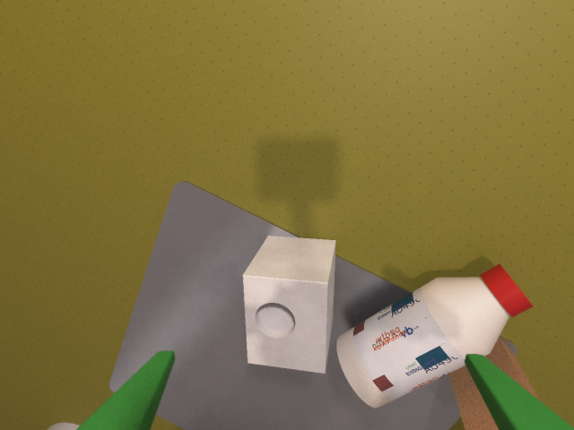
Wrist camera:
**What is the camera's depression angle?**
68 deg

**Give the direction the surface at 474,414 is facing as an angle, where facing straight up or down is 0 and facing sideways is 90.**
90 deg

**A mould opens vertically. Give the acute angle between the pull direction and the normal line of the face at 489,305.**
38 deg

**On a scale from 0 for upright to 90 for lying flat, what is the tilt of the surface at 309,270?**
0 deg

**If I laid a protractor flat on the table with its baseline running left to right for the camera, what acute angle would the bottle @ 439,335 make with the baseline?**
42 deg

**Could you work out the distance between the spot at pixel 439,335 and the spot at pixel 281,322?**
10 centimeters

